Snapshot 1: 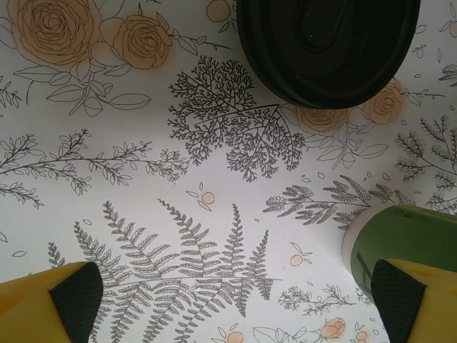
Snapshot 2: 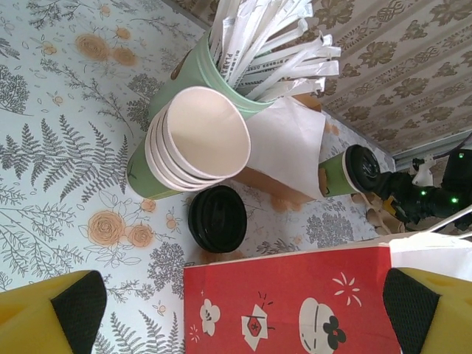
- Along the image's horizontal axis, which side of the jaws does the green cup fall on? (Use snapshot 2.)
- Right.
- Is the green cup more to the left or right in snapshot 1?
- Right.
